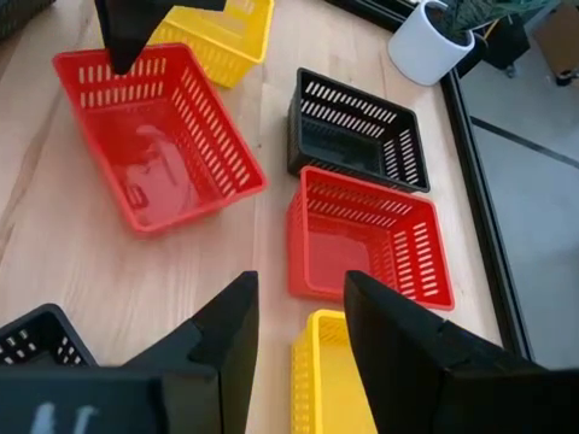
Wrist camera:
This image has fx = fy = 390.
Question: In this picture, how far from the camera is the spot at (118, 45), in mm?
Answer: It's 278 mm away.

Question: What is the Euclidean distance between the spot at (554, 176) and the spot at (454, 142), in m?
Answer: Somewhere around 2.381 m.

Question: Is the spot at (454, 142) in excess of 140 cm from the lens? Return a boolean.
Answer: false

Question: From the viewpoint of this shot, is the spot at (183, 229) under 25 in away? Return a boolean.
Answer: true

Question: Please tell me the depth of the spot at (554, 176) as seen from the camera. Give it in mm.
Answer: About 2497 mm.

